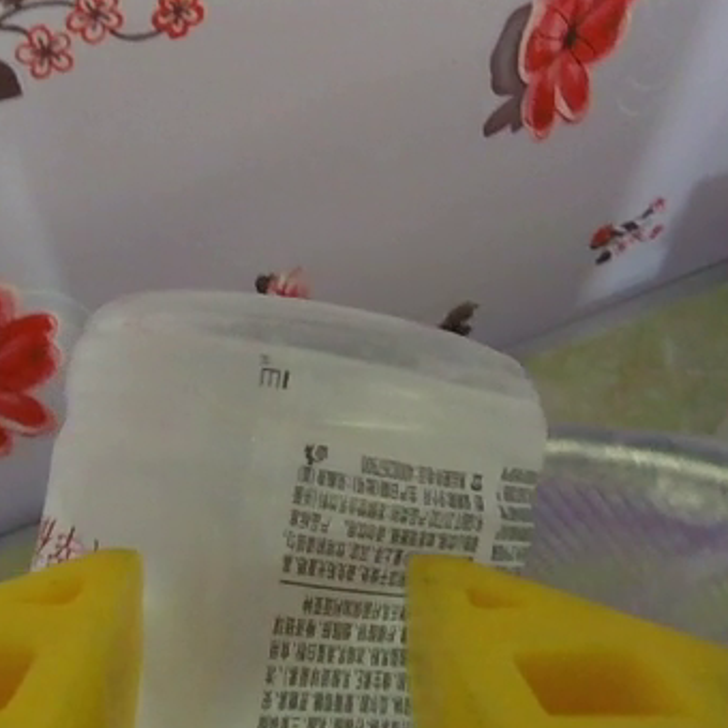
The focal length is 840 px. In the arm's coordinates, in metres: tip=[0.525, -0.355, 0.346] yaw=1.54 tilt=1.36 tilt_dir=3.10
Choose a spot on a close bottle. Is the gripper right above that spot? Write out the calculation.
Close bottle: pixel (283, 472)
Going straight down, the gripper lands at: (270, 581)
Gap right in the picture ≈ 0.001 m
Gap up in the picture ≈ 0.010 m
Picture right, in the arm's axes = (cos(yaw), sin(yaw)) = (cos(1.54), sin(1.54)) = (0.031, 1.000)
Picture up, in the arm's axes = (-sin(yaw), cos(yaw)) = (-1.000, 0.031)
Move = gap right × picture right + gap up × picture up = 0.001 × (0.031, 1.000) + 0.010 × (-1.000, 0.031) = (-0.010, 0.001) m
New position = tip + move = (0.525, -0.355) + (-0.010, 0.001) = (0.515, -0.354) m
Length of the move = √((-0.010)² + 0.001²) = 0.010 m
Lined up (within 0.02 m)? 0.010 < 0.02, so yes
